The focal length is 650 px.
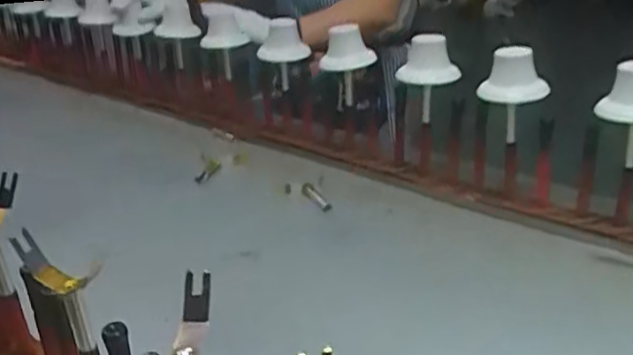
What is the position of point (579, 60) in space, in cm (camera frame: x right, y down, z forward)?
(37.4, -16.6, 92.4)

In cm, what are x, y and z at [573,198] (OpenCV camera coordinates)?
(39.2, 3.2, 99.2)

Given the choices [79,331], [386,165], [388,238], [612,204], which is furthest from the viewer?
[386,165]

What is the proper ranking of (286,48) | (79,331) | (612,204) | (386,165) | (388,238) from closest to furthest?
(79,331) → (612,204) → (388,238) → (386,165) → (286,48)

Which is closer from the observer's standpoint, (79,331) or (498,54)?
(79,331)

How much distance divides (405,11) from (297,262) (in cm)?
102.6

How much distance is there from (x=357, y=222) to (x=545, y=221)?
0.300 metres

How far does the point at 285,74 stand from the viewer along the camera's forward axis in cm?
156.7

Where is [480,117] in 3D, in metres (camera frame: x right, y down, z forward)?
(0.261, -0.095, 1.036)

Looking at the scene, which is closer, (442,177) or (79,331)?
(79,331)

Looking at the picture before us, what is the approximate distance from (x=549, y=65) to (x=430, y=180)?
1.039 feet

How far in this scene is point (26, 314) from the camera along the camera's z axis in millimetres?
703

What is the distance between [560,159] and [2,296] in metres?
0.782

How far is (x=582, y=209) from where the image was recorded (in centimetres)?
98.6

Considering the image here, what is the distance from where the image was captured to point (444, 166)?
3.801ft

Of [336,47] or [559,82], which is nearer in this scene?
[559,82]

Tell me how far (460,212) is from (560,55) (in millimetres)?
305

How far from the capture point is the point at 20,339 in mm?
731

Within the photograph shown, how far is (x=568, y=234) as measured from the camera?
0.976 m

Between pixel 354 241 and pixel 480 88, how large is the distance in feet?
1.047

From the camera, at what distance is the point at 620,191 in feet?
3.083

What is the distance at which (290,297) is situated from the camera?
3.570 ft

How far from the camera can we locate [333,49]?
1.293 meters
